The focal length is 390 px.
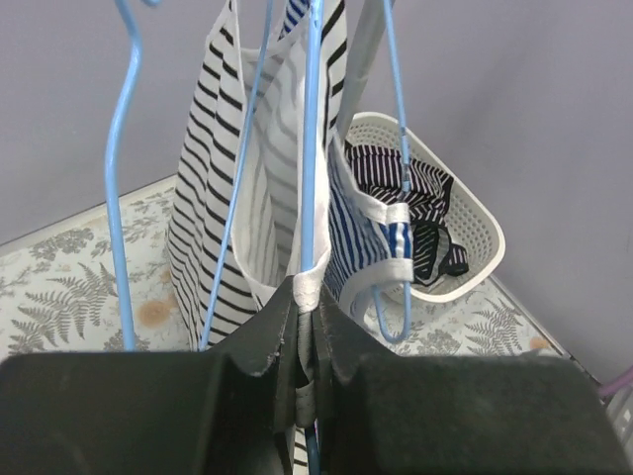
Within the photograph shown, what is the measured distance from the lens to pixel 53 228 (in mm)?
563

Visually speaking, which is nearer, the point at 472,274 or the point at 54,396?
the point at 54,396

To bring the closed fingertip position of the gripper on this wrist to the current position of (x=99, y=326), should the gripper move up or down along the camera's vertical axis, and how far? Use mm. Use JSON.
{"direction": "down", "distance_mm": 94}

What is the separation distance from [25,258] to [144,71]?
304mm

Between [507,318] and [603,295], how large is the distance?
14.4 cm

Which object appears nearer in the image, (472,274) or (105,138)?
(105,138)

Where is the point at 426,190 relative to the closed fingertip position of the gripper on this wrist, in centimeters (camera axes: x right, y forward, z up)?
(17.3, 41.5, 9.2)

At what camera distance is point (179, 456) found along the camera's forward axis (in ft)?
0.104

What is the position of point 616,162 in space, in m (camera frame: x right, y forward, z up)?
(0.413, 0.514, 0.105)

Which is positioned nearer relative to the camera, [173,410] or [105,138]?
[173,410]

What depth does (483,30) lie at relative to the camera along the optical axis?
0.568 m

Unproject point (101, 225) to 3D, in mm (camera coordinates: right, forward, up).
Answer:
(-312, 579, 24)

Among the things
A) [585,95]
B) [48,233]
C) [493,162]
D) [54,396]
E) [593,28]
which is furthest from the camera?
[493,162]

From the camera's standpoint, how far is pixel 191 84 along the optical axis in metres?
0.562

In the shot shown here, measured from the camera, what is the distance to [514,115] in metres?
0.588

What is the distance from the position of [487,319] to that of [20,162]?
72.2 centimetres

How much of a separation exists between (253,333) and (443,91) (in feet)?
2.236

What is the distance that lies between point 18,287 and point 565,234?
80.2cm

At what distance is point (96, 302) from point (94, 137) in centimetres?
22.3

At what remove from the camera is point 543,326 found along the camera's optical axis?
0.707 meters

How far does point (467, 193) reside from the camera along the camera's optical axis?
26.31 inches

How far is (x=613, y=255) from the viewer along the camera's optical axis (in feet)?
1.866

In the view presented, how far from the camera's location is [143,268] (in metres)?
0.562

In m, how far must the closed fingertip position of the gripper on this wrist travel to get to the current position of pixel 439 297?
0.445

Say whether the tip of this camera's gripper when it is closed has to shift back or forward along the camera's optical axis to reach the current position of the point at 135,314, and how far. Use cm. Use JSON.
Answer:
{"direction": "forward", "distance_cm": 37.8}

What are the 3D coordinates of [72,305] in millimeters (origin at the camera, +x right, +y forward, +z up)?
(-316, 514, -86)

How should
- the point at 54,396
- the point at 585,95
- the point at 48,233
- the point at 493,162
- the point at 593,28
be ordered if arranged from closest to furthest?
the point at 54,396, the point at 593,28, the point at 585,95, the point at 48,233, the point at 493,162
